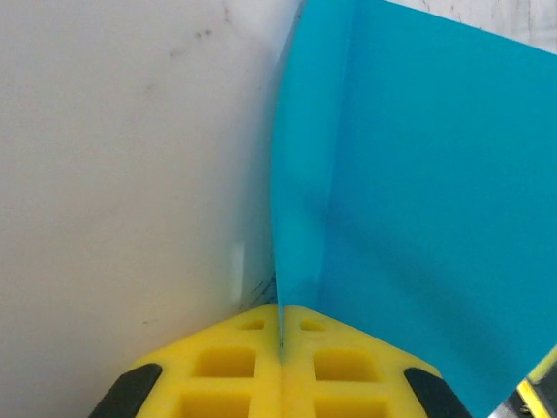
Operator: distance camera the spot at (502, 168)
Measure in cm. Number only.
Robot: 9
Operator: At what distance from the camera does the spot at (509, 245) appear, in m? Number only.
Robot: 0.09
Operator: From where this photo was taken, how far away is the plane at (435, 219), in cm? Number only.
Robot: 9
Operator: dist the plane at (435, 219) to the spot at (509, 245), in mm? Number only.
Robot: 17
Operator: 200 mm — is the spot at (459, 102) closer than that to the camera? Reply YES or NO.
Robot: YES
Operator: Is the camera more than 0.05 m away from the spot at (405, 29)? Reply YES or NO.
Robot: YES
